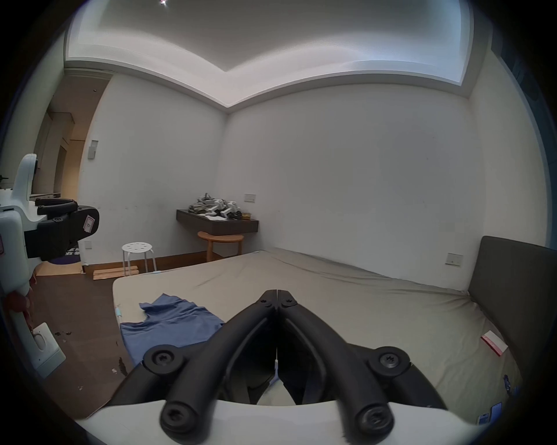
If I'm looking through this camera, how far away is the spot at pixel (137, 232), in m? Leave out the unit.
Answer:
1.49
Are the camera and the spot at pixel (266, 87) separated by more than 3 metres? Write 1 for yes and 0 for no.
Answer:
0
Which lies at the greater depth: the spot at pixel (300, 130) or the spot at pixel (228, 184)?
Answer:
spot at pixel (228, 184)
